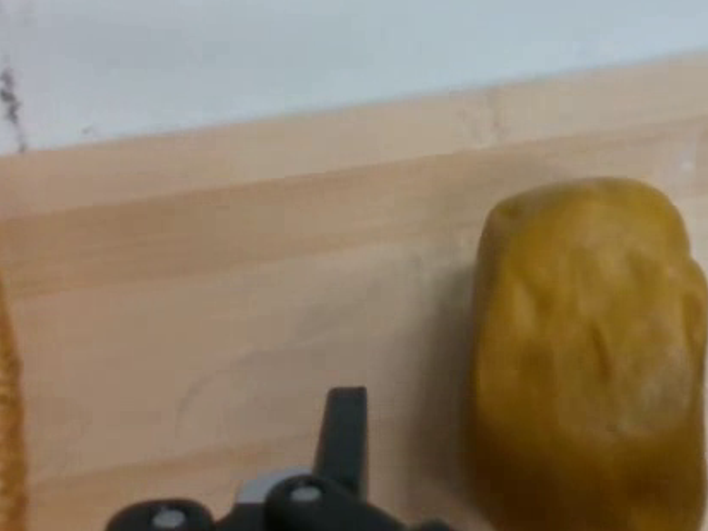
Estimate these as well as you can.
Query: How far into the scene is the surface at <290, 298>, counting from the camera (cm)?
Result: ~27.9 cm
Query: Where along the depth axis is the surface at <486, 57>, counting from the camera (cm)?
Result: ~31.2 cm
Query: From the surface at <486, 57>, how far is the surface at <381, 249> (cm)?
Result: ~7.3 cm
